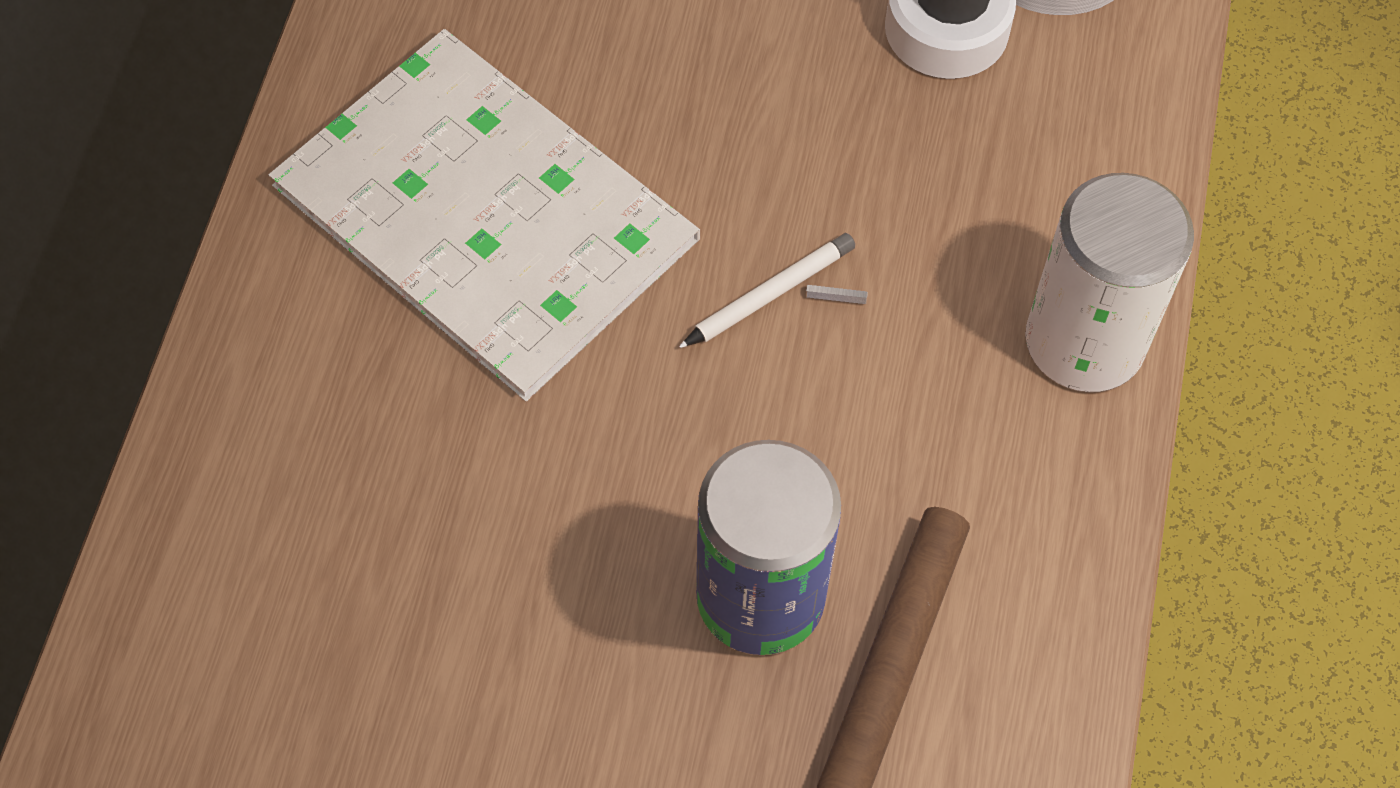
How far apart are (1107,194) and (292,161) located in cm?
45.4

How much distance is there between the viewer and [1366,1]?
2000 mm

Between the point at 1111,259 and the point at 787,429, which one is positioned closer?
the point at 1111,259

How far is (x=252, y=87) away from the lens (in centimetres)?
168.1

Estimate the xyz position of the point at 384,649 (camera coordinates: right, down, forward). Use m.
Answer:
(-0.160, 0.129, 1.023)

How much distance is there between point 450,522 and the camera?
1.055m

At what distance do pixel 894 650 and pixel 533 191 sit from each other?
33.4 centimetres

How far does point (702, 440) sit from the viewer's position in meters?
1.078

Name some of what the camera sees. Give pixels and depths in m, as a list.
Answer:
- pen (770, 290): 1.108 m

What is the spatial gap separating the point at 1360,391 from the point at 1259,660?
0.919 feet

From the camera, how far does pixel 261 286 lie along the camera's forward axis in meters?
1.118

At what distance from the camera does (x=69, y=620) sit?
1.029m

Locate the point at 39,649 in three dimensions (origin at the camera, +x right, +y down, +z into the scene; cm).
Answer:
(-48.0, 18.6, 147.0)

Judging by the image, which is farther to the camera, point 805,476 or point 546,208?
point 546,208

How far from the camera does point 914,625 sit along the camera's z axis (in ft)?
3.298

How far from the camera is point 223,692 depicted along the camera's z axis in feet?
3.322

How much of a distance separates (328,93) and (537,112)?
4.93 inches

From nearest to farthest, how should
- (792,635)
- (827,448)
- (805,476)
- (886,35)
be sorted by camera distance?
(805,476), (792,635), (827,448), (886,35)
